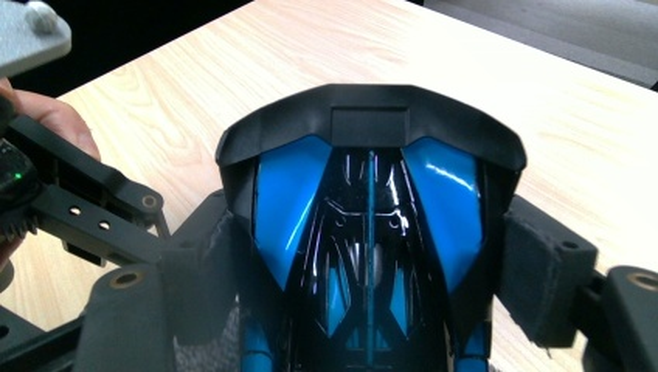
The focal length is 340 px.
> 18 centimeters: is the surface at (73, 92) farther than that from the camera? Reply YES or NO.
YES
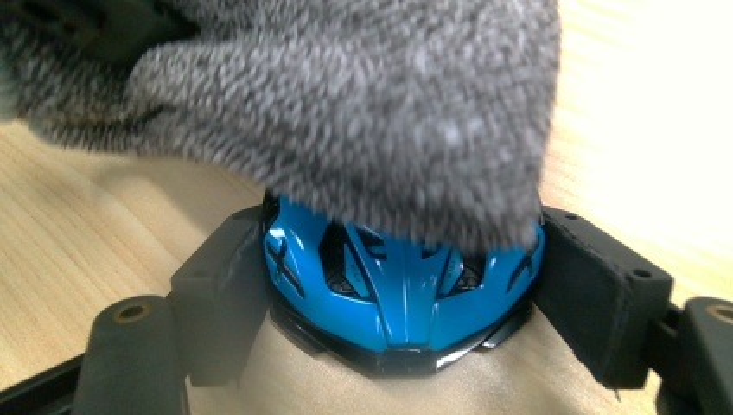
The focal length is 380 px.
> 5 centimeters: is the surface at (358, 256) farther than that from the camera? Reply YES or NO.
YES
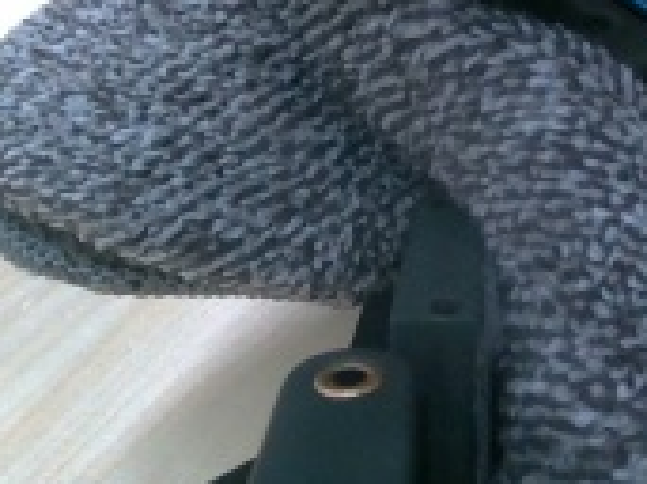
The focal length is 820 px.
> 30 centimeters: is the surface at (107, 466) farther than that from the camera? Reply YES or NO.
NO
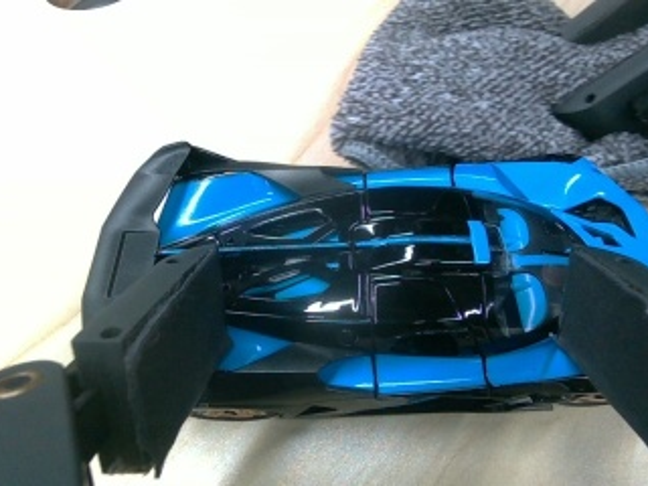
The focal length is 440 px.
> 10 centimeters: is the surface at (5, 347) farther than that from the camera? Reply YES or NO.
YES
